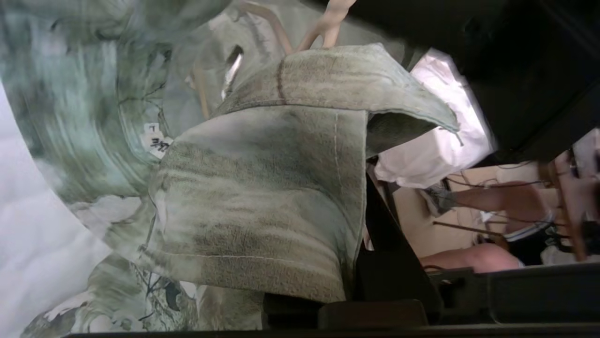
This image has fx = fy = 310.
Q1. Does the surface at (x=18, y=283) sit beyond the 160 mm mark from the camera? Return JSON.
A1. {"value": true}

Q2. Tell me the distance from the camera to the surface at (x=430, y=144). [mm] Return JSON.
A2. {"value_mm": 953}

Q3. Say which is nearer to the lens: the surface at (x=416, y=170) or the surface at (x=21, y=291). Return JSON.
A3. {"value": "surface at (x=21, y=291)"}

